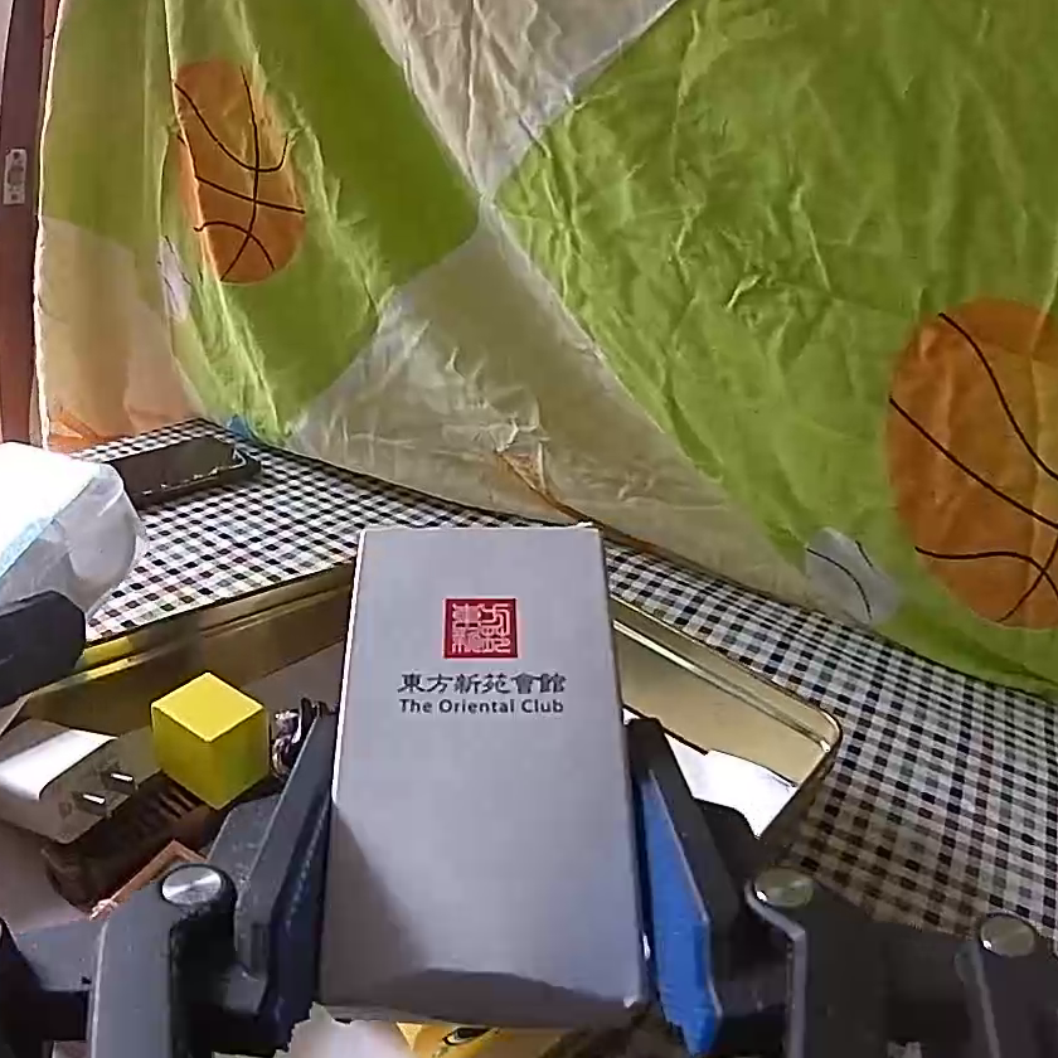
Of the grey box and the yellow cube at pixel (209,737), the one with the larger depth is the yellow cube.
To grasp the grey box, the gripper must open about 0.039 meters.
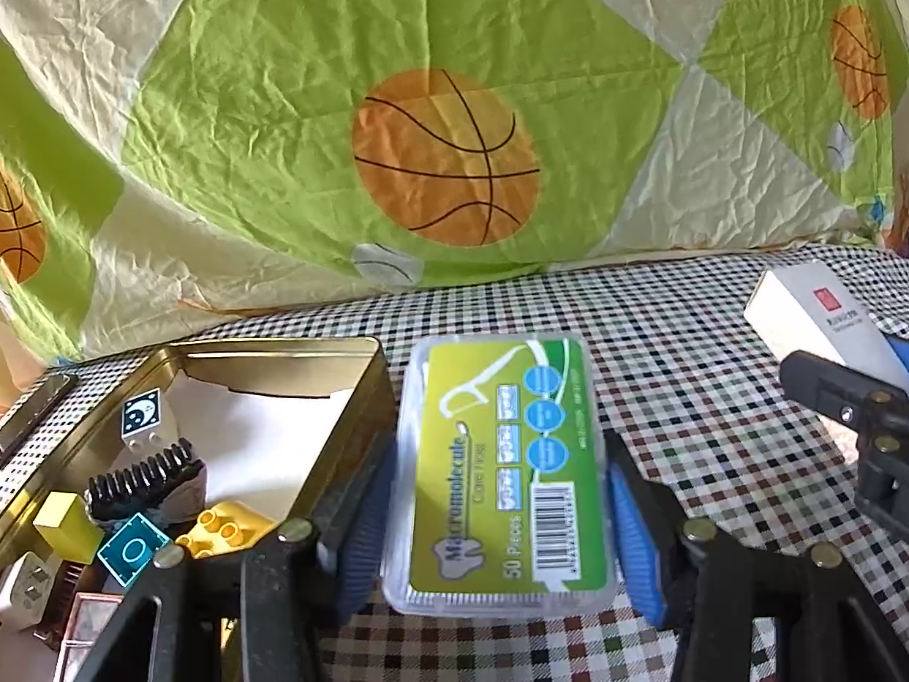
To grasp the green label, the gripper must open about 0.043 meters.
